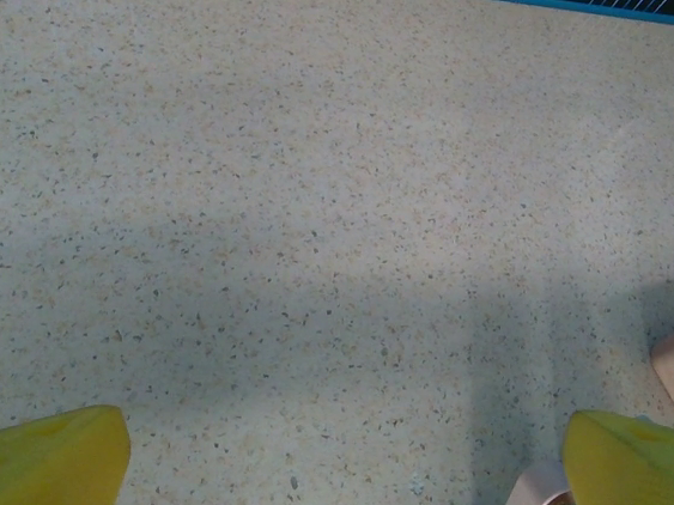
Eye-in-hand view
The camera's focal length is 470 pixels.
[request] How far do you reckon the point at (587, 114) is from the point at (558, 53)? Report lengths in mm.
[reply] 82 millimeters.
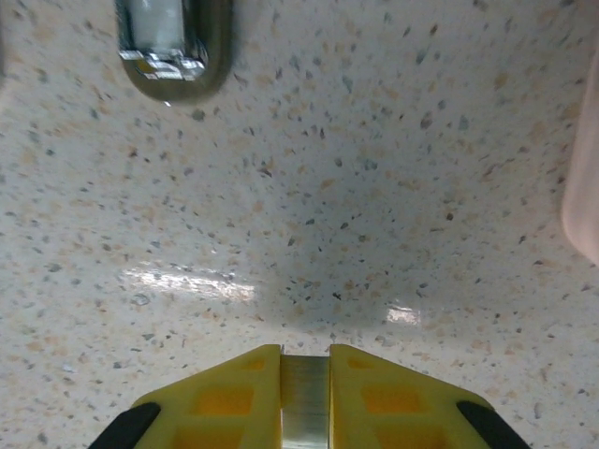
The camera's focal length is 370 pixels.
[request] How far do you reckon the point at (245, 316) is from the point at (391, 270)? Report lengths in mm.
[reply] 48 millimeters.
